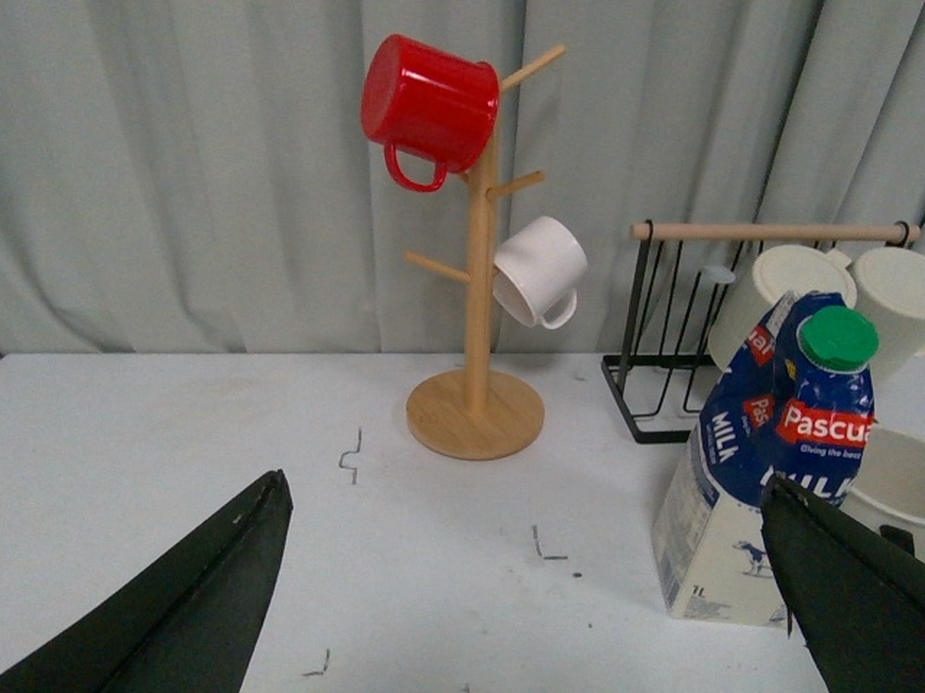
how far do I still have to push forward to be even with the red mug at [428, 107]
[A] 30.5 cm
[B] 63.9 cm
A

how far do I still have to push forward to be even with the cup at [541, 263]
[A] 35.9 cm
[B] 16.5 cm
A

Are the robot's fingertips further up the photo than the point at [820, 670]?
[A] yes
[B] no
A

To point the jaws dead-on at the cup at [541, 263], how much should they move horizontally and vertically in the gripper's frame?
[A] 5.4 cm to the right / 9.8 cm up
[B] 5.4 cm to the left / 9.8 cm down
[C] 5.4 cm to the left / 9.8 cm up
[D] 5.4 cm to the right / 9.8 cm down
D

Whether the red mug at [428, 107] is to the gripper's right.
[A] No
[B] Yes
A

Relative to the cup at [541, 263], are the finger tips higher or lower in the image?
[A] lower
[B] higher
A

